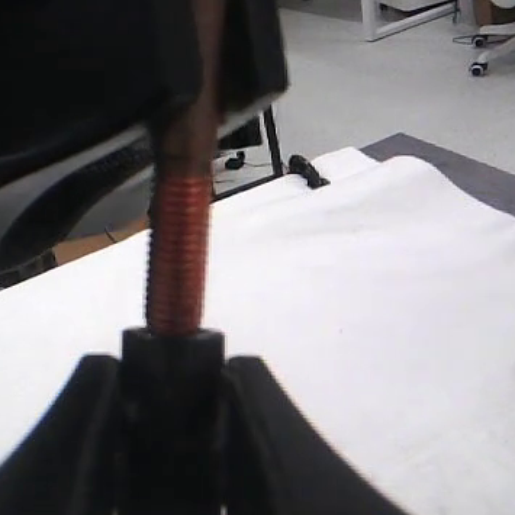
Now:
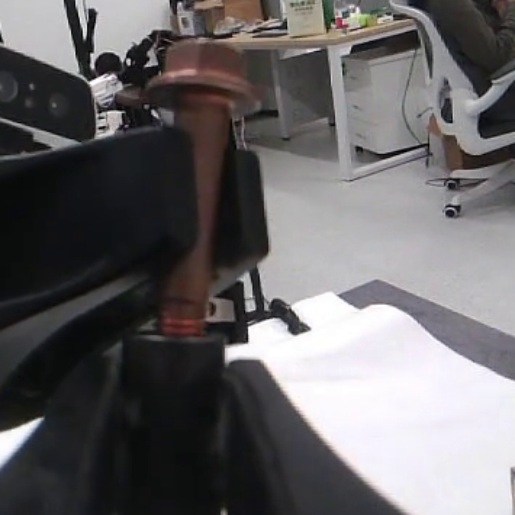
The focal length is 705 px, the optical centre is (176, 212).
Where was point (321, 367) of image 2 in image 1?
[340, 219]
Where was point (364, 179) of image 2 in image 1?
[388, 38]
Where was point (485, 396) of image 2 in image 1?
[507, 242]
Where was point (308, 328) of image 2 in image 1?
[327, 182]
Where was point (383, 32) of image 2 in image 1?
out of view
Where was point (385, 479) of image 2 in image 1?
[402, 321]
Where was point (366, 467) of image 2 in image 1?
[383, 311]
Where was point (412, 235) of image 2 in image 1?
[435, 96]
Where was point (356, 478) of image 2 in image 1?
on the gripper
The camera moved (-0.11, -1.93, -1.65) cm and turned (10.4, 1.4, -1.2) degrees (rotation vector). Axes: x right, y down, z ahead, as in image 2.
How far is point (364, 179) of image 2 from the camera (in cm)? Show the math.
Same point in image 1: (388, 38)
Lens distortion: small
Corrected for the turn = (388, 38) rotated by (-10.4, -1.4, 1.2) degrees = (366, 174)
Parallax in y = 174 − 179 = -5 px, too small to triangulate
Depth by eye ≈ 394.7 cm
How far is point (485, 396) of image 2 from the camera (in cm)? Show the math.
Same point in image 1: (507, 242)
Lens distortion: small
Corrected for the turn = (507, 242) rotated by (-10.4, -1.4, 1.2) degrees = (492, 379)
Parallax in y = 379 − 396 = -17 px
Pixels from centre = 379 − 212 = 167 px
Depth = (focal length × move down − pixels from centre × move ahead) ÷ parallax = (705 × (-1.93) − 167 × (-1.65)) ÷ (-17) = (-1360.65 − (-275.55)) ÷ (-17) = -1085.1 ÷ (-17) = 63.8 cm
